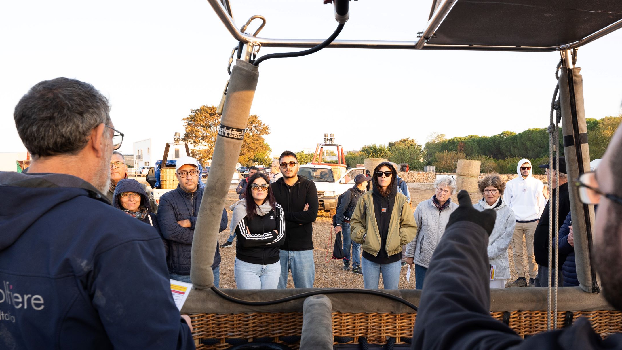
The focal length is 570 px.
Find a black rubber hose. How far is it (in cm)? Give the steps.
Location: (309, 295)
Endpoints: (214, 293), (415, 305)
Span in the image = √((415 − 214)² + (305 − 293)²) = 201 px
Actual span ≈ 94.5 cm
Depth = focal length × actual span ÷ span in the image = 570 × 94.5 ÷ 201 = 268.0 cm
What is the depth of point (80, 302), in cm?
164.8
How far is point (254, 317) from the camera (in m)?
2.657
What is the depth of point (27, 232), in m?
1.652
